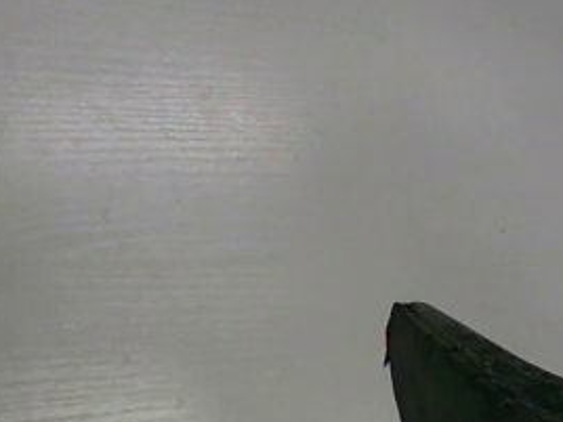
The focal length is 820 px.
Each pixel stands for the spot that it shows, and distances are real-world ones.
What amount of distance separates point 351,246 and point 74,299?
131 mm

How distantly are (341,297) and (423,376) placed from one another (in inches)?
9.31

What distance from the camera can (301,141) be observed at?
356 mm

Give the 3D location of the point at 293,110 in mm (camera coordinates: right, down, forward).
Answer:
(4, -43, 354)

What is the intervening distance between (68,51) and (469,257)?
0.220 m

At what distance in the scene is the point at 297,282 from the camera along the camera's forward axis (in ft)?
1.168

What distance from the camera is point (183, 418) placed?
327 mm

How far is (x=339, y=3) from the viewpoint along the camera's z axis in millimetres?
367

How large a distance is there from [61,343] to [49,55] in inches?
4.17

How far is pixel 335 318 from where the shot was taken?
0.368 m

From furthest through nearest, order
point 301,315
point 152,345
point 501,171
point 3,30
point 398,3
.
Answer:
point 501,171, point 398,3, point 301,315, point 152,345, point 3,30

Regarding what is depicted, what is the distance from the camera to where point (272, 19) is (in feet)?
1.139

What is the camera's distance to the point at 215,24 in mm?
332

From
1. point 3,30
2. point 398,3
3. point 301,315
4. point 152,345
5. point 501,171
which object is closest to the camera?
point 3,30

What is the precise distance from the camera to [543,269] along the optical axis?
44.1 centimetres

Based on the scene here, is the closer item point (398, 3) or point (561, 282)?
point (398, 3)

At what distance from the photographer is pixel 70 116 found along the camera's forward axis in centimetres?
29.9

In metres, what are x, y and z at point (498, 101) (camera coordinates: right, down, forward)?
(0.107, -0.054, 0.422)

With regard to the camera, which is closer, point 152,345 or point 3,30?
point 3,30

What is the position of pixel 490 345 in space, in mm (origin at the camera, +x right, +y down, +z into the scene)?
(30, 19, 121)

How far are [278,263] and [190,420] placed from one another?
75 mm

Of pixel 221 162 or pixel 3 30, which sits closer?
pixel 3 30

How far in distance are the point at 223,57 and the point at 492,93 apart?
15.3 centimetres
